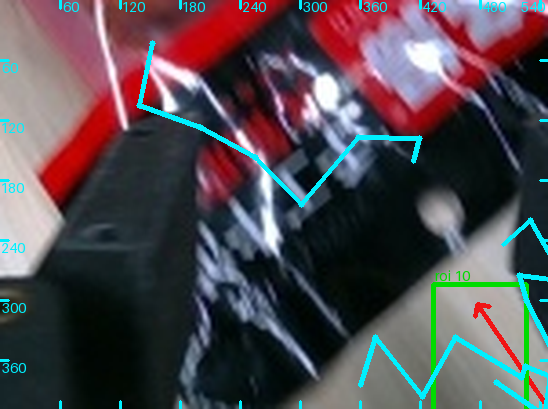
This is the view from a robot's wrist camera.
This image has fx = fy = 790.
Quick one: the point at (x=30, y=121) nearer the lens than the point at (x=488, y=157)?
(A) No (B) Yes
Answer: (A) No
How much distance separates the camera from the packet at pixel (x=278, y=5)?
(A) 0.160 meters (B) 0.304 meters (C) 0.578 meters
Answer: (A) 0.160 meters
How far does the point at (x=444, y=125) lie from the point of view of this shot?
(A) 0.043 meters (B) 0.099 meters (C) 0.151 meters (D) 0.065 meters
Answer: (C) 0.151 meters
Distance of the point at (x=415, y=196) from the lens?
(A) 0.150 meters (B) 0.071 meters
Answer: (A) 0.150 meters
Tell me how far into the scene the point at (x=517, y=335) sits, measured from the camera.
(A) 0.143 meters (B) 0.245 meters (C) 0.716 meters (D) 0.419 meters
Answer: (A) 0.143 meters
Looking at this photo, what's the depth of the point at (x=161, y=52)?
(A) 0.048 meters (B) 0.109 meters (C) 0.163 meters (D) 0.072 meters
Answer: (C) 0.163 meters
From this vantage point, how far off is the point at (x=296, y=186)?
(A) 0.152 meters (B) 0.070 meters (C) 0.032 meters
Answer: (A) 0.152 meters
